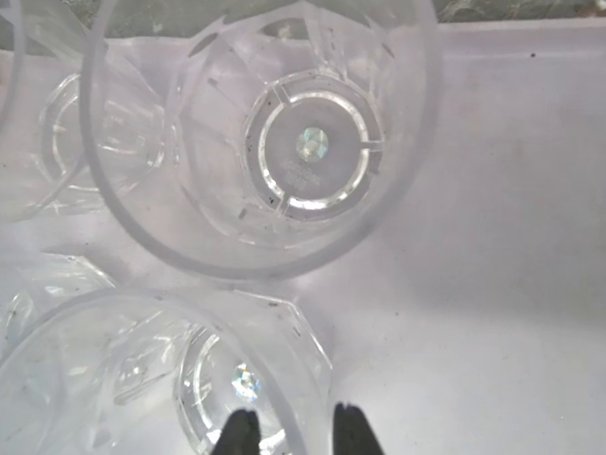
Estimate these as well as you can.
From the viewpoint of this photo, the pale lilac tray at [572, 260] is 16.5 cm away.
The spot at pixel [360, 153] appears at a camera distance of 18.1 cm.
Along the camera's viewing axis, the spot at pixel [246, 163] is 19.0 cm out.
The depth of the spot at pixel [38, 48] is 11.8 cm.
